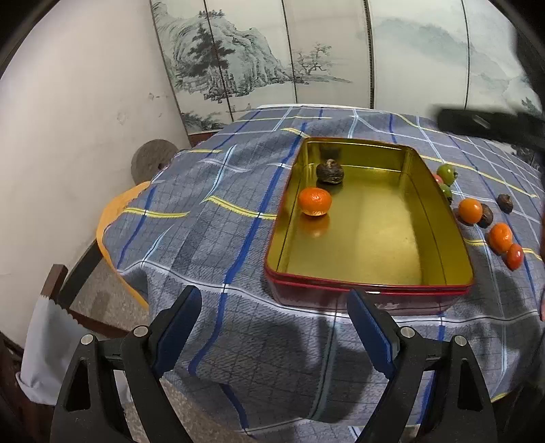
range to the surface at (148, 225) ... 11.1 inches
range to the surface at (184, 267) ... 7.9 inches
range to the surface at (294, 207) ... 9.8 inches
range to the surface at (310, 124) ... 14.4 inches
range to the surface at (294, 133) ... 14.1 inches
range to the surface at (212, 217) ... 9.5 inches
